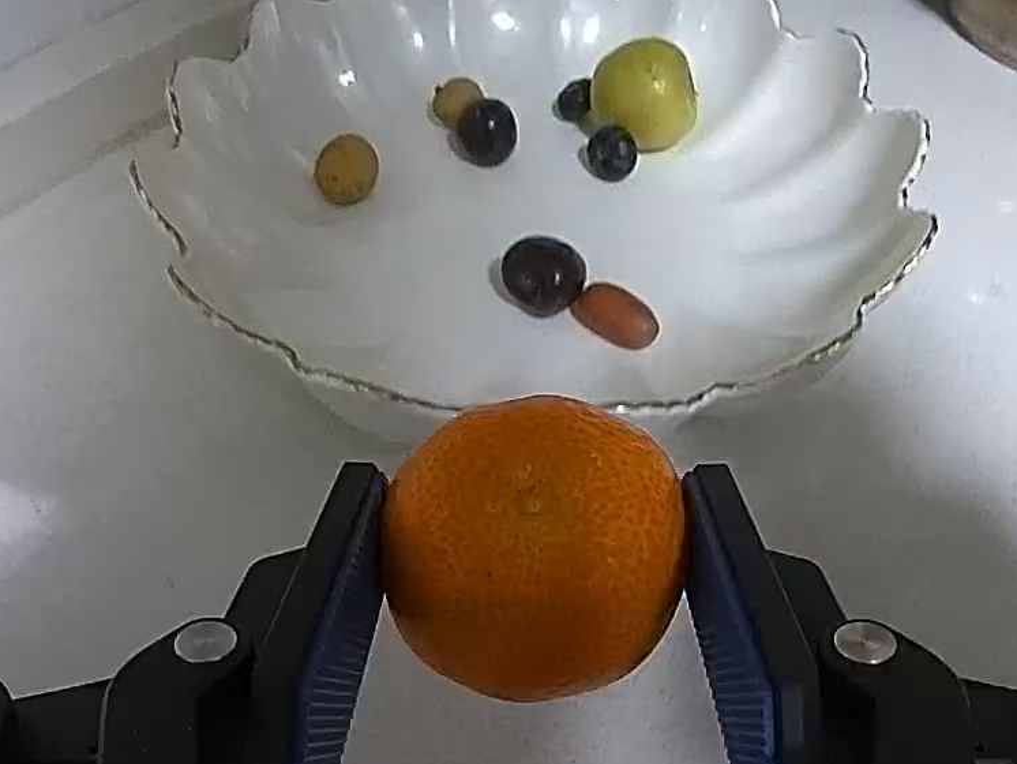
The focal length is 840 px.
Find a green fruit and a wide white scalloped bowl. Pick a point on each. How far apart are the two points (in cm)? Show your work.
Green fruit: pixel (645, 85), depth ≈ 34.0 cm
Wide white scalloped bowl: pixel (765, 233), depth ≈ 32.4 cm
Offset across the image ≈ 7.7 cm
Depth offset = 34.0 - 32.4 = 1.6 cm
Distance = √(offset across the image² + depth offset²) = √(7.7² + 1.6²) = 7.9 cm
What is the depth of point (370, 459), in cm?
26.4
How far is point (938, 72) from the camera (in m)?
0.45
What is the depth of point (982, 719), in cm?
6.5
